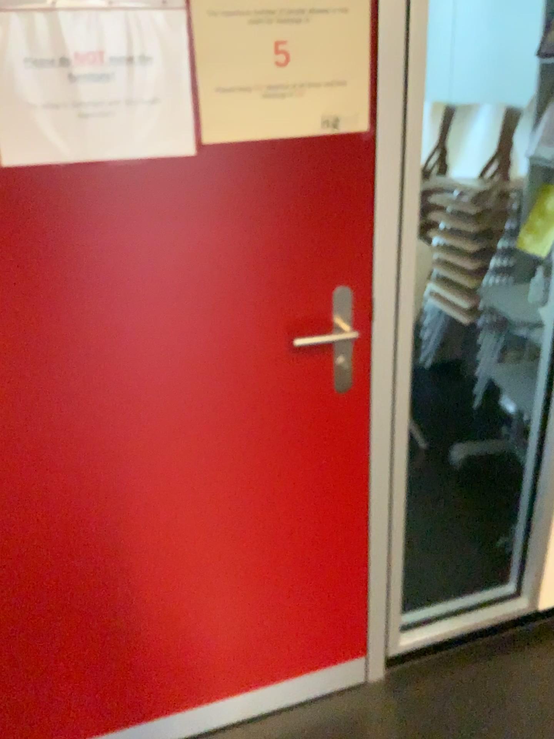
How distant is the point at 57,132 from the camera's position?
3.17ft

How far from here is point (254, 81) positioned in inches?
40.2

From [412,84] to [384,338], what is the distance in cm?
48

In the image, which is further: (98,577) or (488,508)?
(488,508)

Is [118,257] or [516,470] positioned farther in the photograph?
[516,470]

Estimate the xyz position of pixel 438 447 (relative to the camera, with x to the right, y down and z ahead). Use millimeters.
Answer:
(716, 378, 2754)

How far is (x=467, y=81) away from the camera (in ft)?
9.33

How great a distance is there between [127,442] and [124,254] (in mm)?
367

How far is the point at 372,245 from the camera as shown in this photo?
3.95ft

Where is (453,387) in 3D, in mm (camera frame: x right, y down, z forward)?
(903, 129, 3193)

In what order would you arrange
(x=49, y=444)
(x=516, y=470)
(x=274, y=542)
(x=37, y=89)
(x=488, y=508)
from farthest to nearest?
(x=516, y=470)
(x=488, y=508)
(x=274, y=542)
(x=49, y=444)
(x=37, y=89)

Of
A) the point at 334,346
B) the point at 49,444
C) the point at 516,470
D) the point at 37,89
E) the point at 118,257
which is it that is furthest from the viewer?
the point at 516,470

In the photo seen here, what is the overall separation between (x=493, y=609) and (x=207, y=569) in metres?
0.89

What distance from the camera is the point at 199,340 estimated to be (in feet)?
3.85

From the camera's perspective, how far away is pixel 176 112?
1003 mm

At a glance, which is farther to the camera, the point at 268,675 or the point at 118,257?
the point at 268,675

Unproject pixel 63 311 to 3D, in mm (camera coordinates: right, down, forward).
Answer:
(-365, -85, 1078)

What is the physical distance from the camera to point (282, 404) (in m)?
1.28

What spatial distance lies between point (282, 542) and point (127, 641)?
0.41 meters

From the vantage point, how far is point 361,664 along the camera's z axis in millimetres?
1659

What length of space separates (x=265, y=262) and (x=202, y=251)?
0.12 metres

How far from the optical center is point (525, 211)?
8.66 feet

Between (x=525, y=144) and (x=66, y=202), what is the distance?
2146mm
